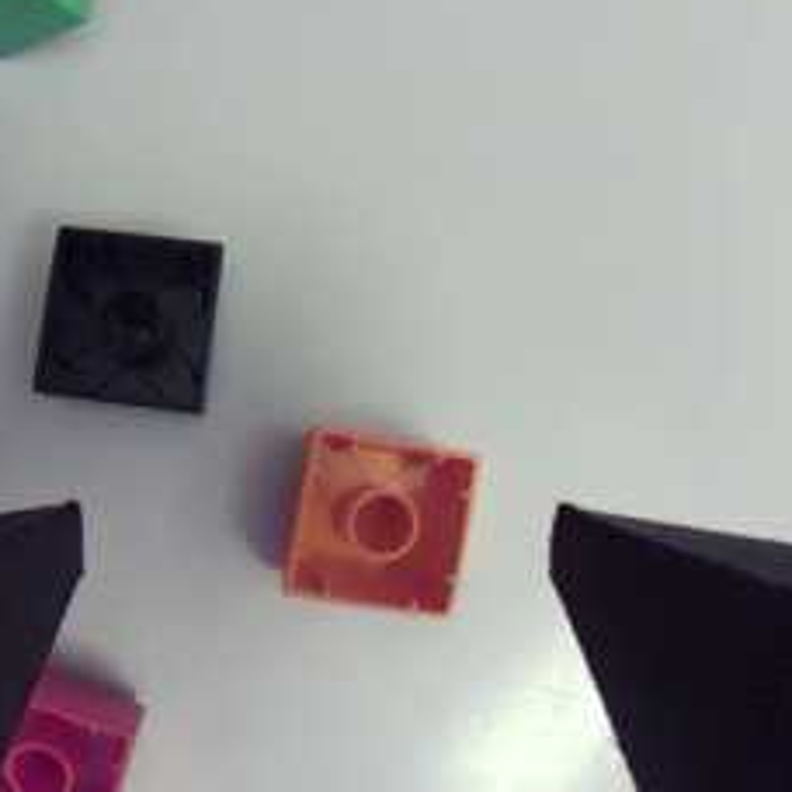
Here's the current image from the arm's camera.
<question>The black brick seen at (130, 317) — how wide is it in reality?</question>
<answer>approximately 32 millimeters</answer>
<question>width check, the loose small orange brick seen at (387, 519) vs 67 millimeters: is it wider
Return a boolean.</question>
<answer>false</answer>
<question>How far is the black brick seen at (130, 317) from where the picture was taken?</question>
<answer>approximately 143 millimeters</answer>
